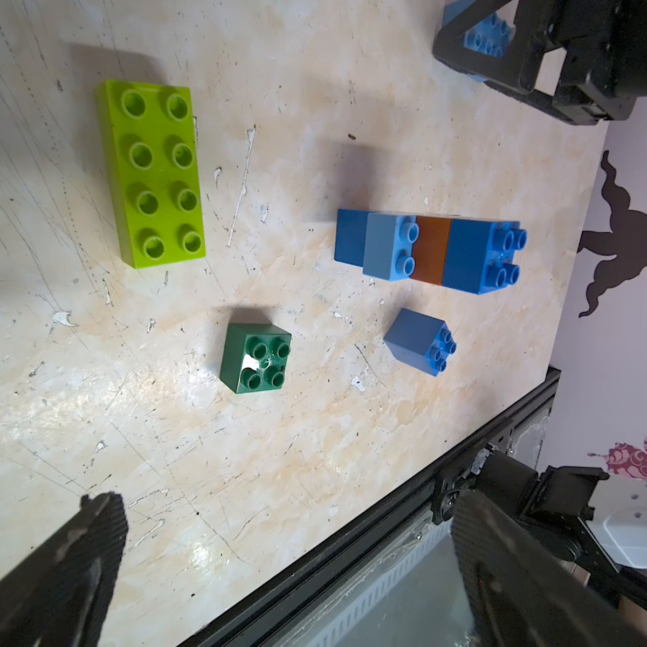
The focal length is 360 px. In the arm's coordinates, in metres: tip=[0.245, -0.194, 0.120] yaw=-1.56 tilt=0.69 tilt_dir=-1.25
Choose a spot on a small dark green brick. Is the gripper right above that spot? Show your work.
Small dark green brick: at (260, 342)
Where the gripper would land: (148, 369)
Gap right in the image ≈ 0.052 m
Gap up in the image ≈ 0.008 m
Image right, in the arm's axes = (cos(yaw), sin(yaw)) = (cos(-1.56), sin(-1.56)) = (0.011, -1.000)
Image up, in the arm's axes = (-sin(yaw), cos(yaw)) = (1.000, 0.011)
Move = gap right × image right + gap up × image up = 0.052 × (0.011, -1.000) + 0.008 × (1.000, 0.011) = (0.009, -0.052) m
New position = tip + move = (0.245, -0.194) + (0.009, -0.052) = (0.254, -0.246) m
Length of the move = √(0.009² + (-0.052)²) = 0.053 m
Lined up (within 0.02 m)? 0.053 ≥ 0.02, so no
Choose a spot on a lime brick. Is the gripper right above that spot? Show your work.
Lime brick: at (145, 113)
Where the gripper would land: (148, 369)
Gap right in the image ≈ 0.001 m
Gap up in the image ≈ 0.103 m
Image right, in the arm's axes = (cos(yaw), sin(yaw)) = (cos(-1.56), sin(-1.56)) = (0.011, -1.000)
Image up, in the arm's axes = (-sin(yaw), cos(yaw)) = (1.000, 0.011)
Move = gap right × image right + gap up × image up = 0.001 × (0.011, -1.000) + 0.103 × (1.000, 0.011) = (0.103, 0.000) m
New position = tip + move = (0.245, -0.194) + (0.103, 0.000) = (0.348, -0.194) m
Length of the move = √(0.103² + 0.000²) = 0.103 m
Lined up (within 0.02 m)? 0.103 ≥ 0.02, so no
